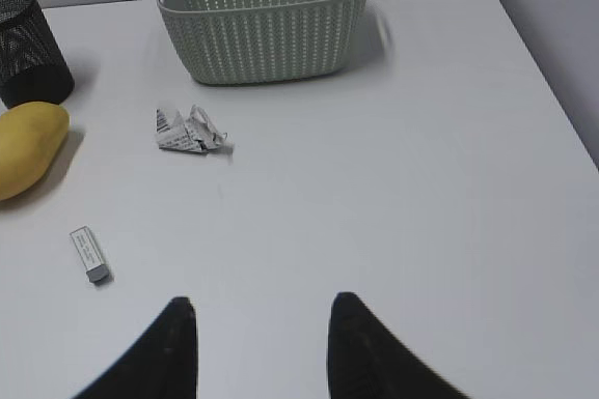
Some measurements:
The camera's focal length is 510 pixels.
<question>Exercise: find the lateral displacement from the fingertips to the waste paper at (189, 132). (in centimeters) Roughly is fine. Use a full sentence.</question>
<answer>Measured left/right from the fingertips, the waste paper at (189, 132) sits 6 cm to the left.</answer>
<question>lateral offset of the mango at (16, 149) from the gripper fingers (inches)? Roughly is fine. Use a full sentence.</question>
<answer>The arm's lateral step to align the jaws with the mango at (16, 149) is 8 in to the left.</answer>
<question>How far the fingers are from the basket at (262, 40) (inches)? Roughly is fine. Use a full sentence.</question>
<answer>Measured from the fingertips, the basket at (262, 40) is 16 in away.</answer>
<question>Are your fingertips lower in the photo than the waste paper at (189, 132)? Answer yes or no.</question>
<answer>Yes.</answer>
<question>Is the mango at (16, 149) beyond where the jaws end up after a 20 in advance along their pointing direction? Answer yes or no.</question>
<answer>No.</answer>
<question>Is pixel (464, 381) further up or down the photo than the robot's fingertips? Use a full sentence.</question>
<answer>In the photo, pixel (464, 381) appears further down.</answer>
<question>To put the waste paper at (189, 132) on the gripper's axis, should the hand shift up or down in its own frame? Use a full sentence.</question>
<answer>For pointing at the waste paper at (189, 132), the required vertical shift in the gripper frame is down.</answer>
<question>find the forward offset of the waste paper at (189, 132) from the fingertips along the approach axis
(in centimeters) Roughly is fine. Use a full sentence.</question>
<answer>The gripper's remaining advance to be level with the waste paper at (189, 132) is 37 cm.</answer>
